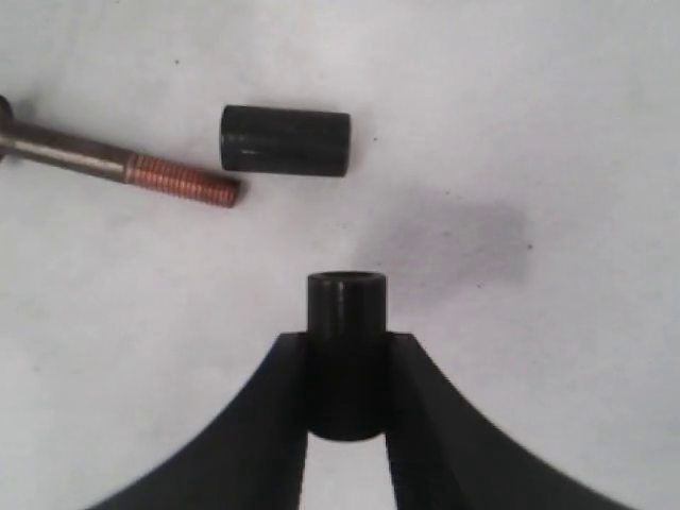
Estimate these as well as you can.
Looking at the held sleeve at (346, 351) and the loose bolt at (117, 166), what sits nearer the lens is the held sleeve.
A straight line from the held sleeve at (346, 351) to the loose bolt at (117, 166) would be 3.0 inches long.
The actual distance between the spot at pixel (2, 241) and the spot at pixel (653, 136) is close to 7.0 inches.
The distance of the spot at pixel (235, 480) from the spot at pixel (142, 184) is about 3.6 inches.
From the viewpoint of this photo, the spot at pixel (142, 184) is 5.3 inches away.
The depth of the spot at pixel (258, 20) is 5.4 inches.
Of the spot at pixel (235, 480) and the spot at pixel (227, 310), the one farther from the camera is the spot at pixel (227, 310).
